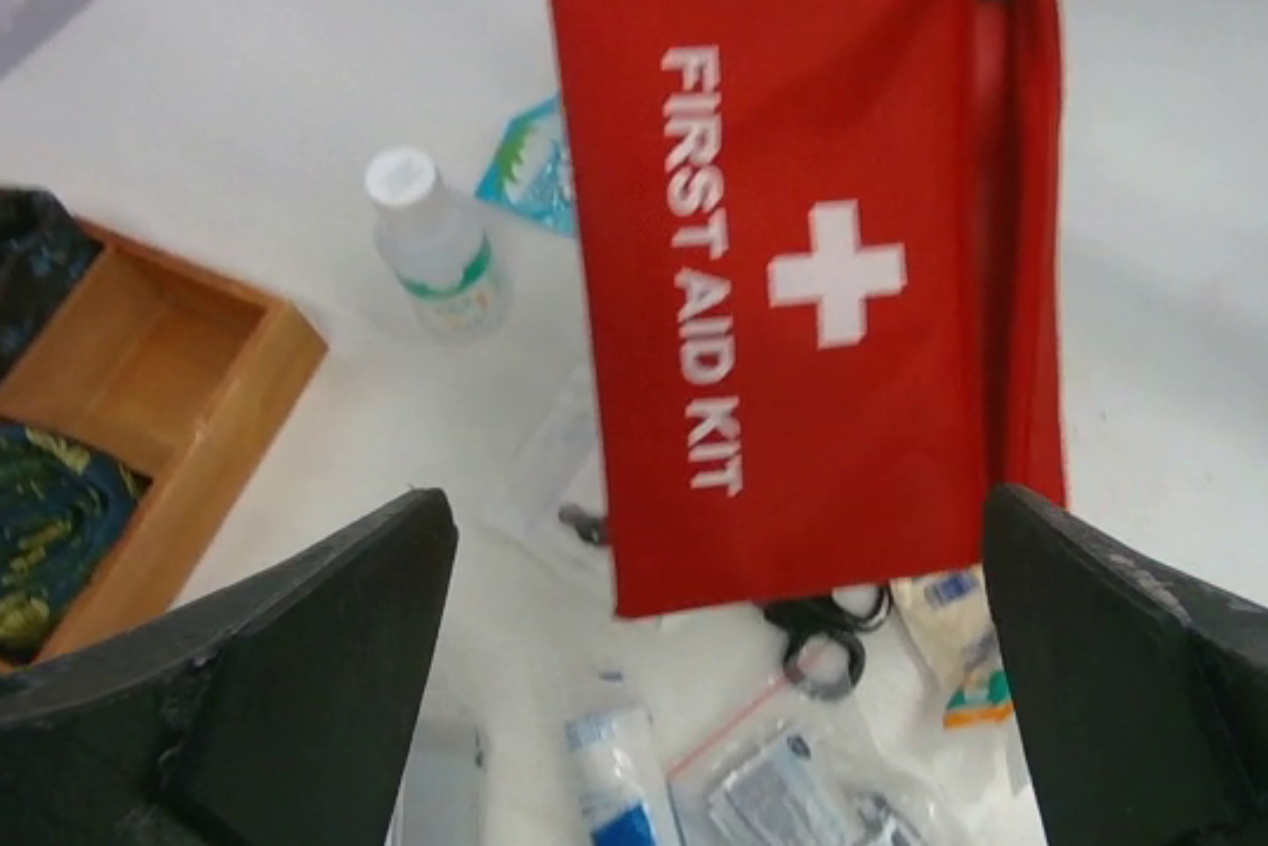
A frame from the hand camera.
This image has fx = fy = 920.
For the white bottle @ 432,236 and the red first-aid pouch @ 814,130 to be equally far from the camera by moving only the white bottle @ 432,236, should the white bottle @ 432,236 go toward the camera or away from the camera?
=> toward the camera
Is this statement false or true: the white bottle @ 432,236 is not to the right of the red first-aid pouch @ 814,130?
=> true
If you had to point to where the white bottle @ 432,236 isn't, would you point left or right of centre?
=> right
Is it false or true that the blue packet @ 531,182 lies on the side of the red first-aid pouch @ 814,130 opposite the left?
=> false
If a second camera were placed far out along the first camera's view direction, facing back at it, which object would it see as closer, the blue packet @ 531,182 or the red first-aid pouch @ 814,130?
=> the blue packet
